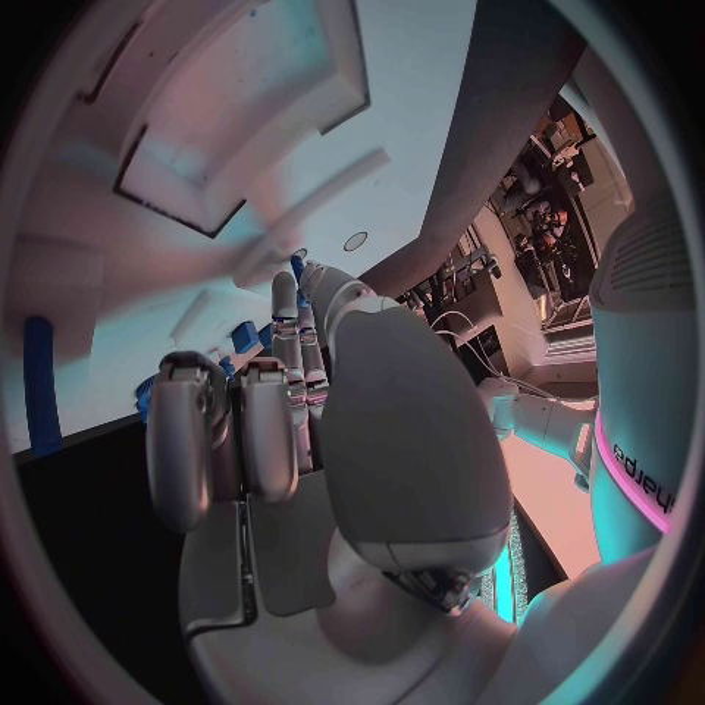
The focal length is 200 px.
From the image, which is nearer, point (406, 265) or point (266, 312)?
point (266, 312)

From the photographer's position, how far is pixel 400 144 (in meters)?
0.087

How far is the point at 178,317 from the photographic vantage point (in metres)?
0.106

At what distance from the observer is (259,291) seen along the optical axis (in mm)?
137

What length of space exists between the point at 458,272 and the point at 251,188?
61.83 inches

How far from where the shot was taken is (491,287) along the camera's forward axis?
1.251 m

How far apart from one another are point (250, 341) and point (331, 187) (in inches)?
4.74

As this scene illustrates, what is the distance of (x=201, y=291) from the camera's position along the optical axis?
10.4cm

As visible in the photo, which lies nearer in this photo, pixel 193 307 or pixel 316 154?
pixel 316 154

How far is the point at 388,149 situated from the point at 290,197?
59mm

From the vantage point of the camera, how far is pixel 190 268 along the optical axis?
0.083m

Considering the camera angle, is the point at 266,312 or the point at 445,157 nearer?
the point at 445,157

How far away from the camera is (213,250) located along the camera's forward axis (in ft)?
0.280

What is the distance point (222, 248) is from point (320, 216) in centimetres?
5.7

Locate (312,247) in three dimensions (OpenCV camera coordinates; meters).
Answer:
(-0.024, -0.057, 0.127)

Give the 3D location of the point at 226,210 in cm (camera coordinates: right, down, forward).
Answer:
(-4.1, -3.9, 5.4)

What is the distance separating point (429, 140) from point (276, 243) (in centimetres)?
10.8

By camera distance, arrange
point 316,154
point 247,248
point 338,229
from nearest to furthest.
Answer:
point 316,154
point 247,248
point 338,229

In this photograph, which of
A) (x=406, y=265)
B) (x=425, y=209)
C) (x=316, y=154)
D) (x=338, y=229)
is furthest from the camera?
(x=406, y=265)

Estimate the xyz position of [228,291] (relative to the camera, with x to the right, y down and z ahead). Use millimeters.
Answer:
(-81, -33, 119)

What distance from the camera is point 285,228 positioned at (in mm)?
100

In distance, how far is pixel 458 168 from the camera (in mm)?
134

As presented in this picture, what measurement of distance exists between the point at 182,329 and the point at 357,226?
14.4 centimetres
